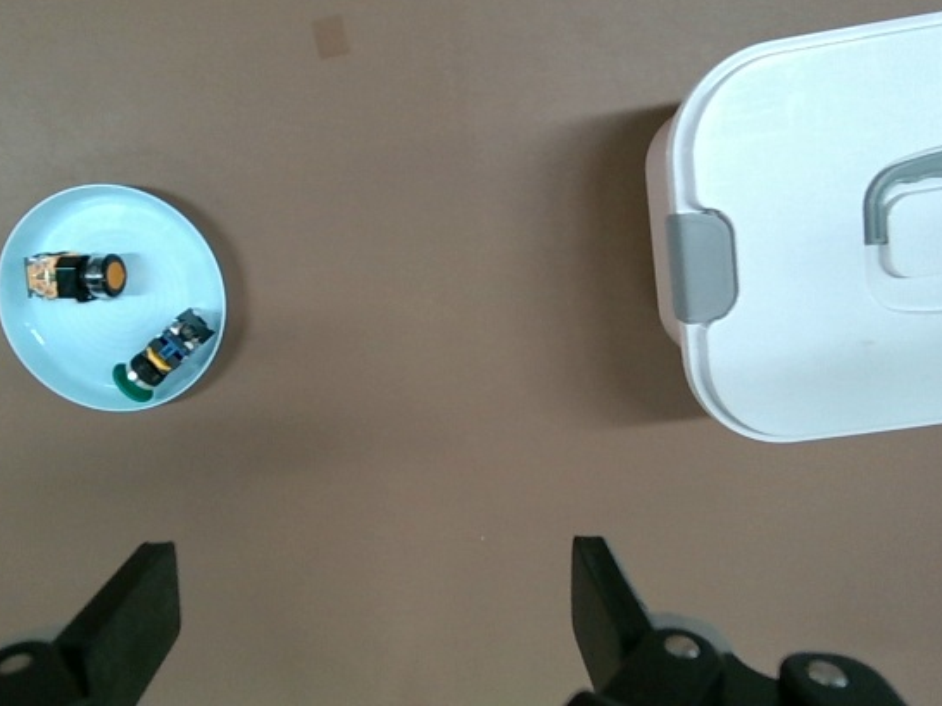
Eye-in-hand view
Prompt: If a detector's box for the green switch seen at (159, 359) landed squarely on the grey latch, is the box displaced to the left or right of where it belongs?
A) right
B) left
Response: A

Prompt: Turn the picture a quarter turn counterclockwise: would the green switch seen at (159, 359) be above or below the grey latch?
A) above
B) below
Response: B

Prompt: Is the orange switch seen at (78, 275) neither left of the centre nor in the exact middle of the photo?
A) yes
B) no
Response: B

